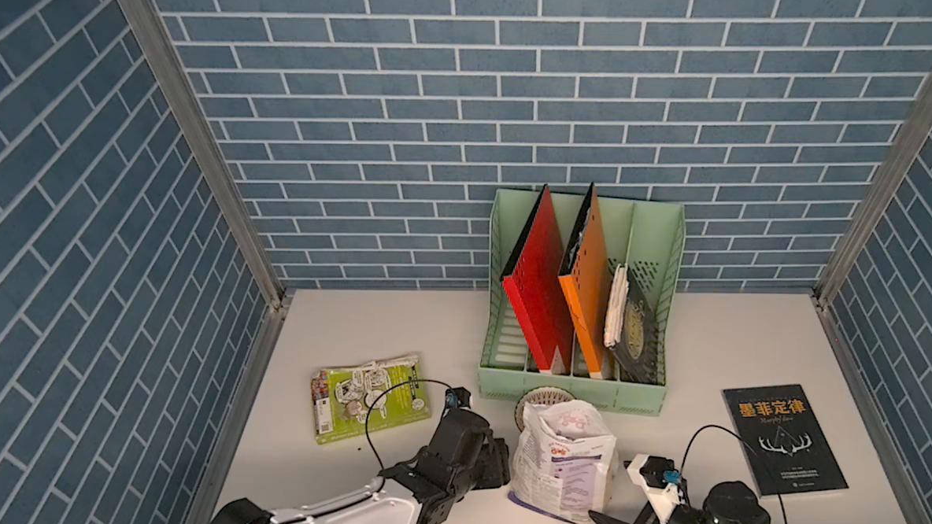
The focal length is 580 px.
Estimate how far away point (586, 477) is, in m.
0.820
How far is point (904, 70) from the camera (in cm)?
91.6
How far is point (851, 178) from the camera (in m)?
1.070
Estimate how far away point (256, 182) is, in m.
1.063
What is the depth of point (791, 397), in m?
1.058
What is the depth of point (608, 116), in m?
0.963
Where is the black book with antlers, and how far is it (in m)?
(786, 452), 0.985 m
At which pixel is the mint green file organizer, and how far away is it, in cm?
(649, 234), 105.0 cm
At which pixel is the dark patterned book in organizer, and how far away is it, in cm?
(638, 357), 99.5 cm
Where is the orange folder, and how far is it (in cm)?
(588, 288), 93.5 cm
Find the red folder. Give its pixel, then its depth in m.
(537, 292), 0.864 m
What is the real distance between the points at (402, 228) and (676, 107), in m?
0.553
